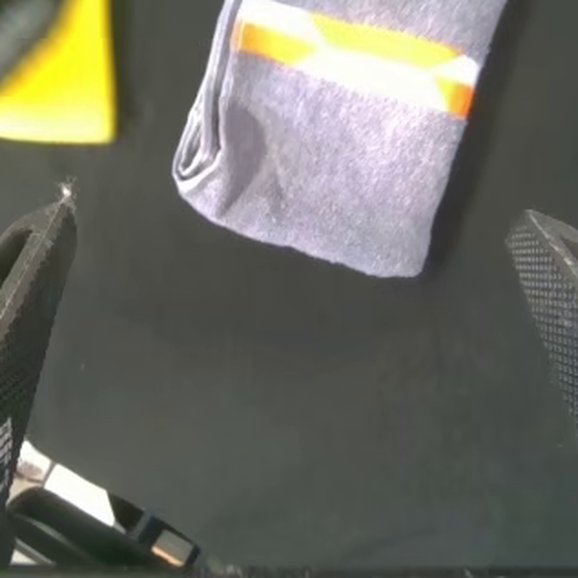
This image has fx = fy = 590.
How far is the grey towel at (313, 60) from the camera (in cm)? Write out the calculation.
Physical size ≈ 15.6 cm
Edges: (215, 30), (468, 108)
Size in the image = √((468 − 215)² + (108 − 30)²) = 265 px
Depth = focal length × physical size / size in the image = 590 × 15.6 / 265 = 34.7 cm
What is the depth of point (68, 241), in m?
0.123
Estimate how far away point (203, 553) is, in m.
0.438
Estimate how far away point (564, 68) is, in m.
0.347
